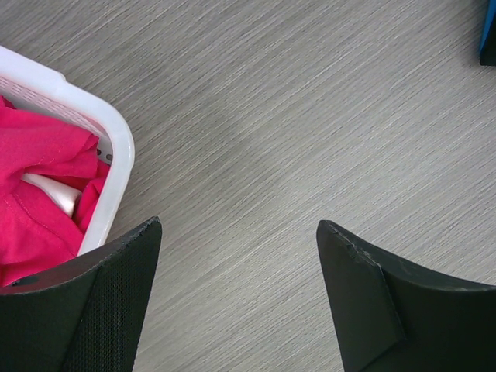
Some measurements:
For alignment with the red cloth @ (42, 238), is a rightward move of the end effector required? Reply YES or NO. NO
Measure how far the white basket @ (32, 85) is from the gripper's fingertips. Answer in cm. 16.3 cm
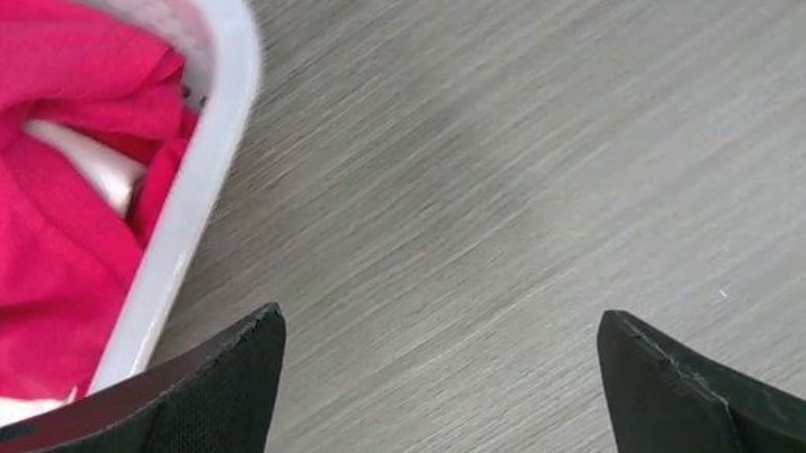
For alignment with the red cloth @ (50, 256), is a rightward move of the end effector required? Reply YES or NO. NO
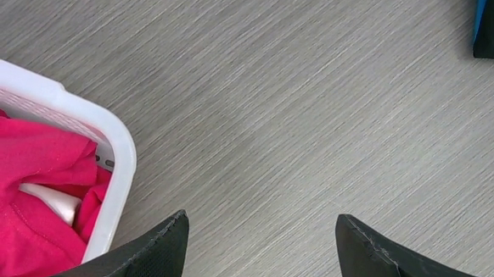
For alignment with the red cloth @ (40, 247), is a rightward move of the end effector required? Reply YES or NO. NO
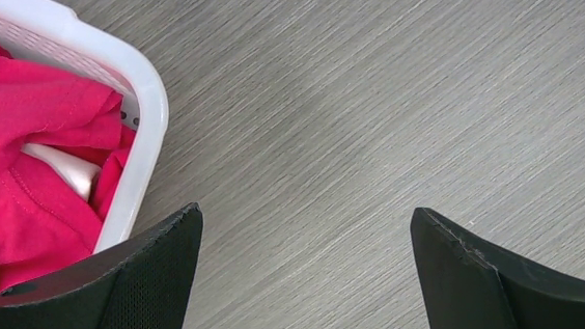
For alignment with the white basket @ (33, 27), is a rightward move of the end effector required? Reply YES or NO. NO
